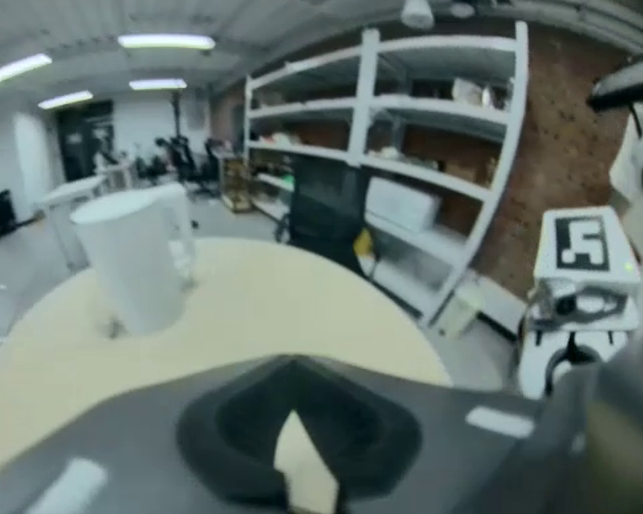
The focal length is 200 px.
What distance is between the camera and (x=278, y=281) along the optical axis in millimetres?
480

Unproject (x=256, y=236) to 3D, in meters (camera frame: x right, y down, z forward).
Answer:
(-0.726, -0.234, 2.152)

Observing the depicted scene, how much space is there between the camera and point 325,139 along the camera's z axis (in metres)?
2.178

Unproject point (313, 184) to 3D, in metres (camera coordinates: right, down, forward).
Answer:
(-0.043, -0.454, 1.213)

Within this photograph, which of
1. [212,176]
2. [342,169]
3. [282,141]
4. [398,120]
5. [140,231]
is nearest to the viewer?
[140,231]

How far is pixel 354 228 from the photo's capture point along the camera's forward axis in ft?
4.190

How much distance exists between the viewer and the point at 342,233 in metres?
1.292

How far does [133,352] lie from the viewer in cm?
24.0

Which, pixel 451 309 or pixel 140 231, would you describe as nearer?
pixel 140 231

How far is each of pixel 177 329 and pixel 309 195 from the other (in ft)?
3.517

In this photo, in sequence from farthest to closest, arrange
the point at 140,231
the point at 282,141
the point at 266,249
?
the point at 282,141
the point at 266,249
the point at 140,231

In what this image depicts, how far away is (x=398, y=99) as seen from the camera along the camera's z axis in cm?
109.9

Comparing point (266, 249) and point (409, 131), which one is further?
point (409, 131)

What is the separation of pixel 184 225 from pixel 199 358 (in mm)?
249

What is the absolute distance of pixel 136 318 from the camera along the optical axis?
0.833 feet

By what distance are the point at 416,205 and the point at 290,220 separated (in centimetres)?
80.9

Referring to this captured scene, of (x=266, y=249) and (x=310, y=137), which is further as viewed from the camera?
(x=310, y=137)

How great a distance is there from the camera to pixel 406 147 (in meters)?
1.678

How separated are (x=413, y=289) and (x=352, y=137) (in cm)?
121.9

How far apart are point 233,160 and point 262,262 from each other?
3.176 metres

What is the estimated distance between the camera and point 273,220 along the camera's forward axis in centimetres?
259.9

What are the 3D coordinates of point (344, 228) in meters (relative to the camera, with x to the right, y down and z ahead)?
(0.146, -0.182, 1.278)

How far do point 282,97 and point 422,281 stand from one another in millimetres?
2988
